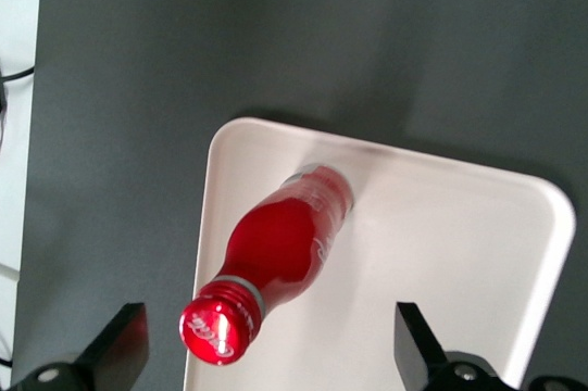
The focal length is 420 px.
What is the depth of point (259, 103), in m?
0.329
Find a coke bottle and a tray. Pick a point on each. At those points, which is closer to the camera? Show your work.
Coke bottle: pixel (286, 246), depth ≈ 20.6 cm
Tray: pixel (439, 264), depth ≈ 31.5 cm
Compare the depths: 20.6 < 31.5
Closer: coke bottle
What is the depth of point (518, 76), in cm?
27.9
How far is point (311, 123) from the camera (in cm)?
32.1
